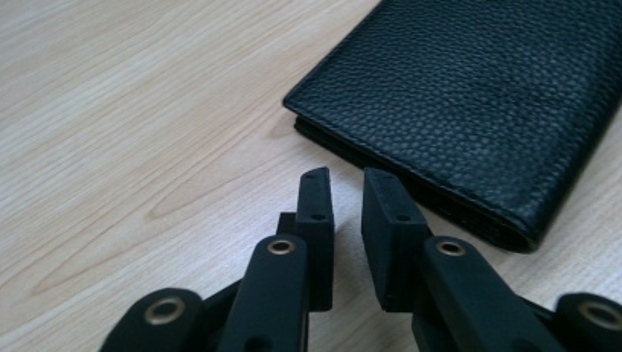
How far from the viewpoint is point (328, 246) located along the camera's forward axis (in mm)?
74

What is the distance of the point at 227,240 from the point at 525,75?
4.35 inches

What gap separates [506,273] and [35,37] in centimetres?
29.9

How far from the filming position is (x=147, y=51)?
0.189 m

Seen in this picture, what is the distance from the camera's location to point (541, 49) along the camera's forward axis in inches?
3.96

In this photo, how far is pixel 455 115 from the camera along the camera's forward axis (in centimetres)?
9.6

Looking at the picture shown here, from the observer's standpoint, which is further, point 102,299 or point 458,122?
point 102,299

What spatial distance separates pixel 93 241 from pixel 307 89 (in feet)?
0.339

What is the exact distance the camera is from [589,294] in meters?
0.057

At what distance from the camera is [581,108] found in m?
0.089

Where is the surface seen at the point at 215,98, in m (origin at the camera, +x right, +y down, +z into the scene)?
(-0.046, -0.037, 0.159)

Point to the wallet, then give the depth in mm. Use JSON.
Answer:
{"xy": [479, 92], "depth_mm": 98}

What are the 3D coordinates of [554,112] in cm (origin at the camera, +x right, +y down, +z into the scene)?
(6.7, -1.8, 9.0)

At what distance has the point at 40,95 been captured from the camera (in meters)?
0.188

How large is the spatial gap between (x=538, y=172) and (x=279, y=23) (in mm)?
144

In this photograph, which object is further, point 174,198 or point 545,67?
point 174,198

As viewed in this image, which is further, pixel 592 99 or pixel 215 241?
pixel 215 241

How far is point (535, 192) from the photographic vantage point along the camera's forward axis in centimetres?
9.3
